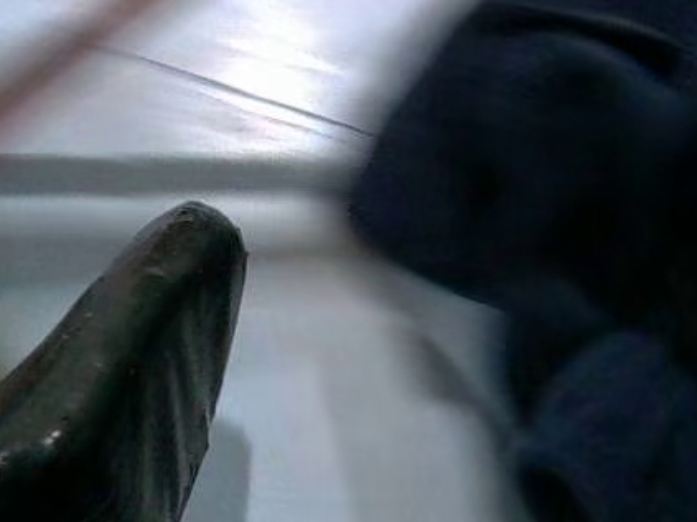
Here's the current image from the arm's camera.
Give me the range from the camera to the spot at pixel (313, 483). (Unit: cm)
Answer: Estimated at 11.6 centimeters.
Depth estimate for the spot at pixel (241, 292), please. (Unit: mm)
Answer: Looks like 101 millimeters.
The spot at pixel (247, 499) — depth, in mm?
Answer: Depth: 114 millimeters.
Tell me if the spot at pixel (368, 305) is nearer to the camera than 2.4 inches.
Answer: no
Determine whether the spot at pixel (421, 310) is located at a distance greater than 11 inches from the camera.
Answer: no
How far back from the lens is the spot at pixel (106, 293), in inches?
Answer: Somewhere near 2.8 inches.
